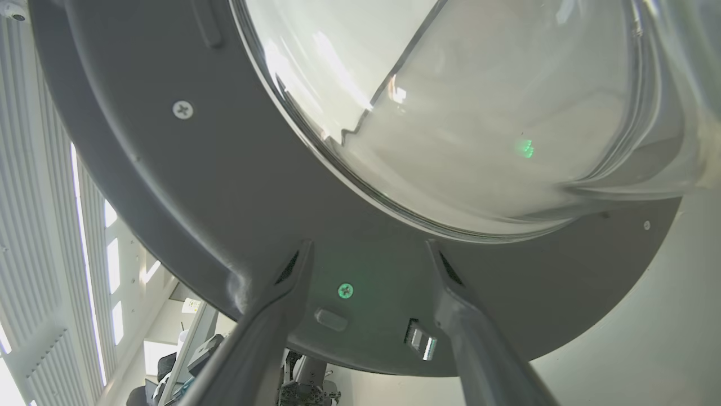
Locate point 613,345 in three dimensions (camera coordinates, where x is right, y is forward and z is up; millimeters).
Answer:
(414, 432, -235)

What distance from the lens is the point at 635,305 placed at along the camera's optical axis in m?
0.42

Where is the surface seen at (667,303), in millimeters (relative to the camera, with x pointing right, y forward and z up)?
(455, 384, -151)

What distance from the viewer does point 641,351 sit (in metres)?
0.39

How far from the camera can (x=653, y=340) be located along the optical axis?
0.39 meters

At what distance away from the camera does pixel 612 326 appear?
44.4 cm

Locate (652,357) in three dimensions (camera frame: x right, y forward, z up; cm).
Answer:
(42.9, 37.9, -22.9)

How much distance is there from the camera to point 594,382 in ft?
1.41

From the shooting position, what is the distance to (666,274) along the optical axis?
15.65 inches

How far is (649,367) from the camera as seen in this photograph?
37.6cm

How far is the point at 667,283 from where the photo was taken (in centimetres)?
39.2

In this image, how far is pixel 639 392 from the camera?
0.37m
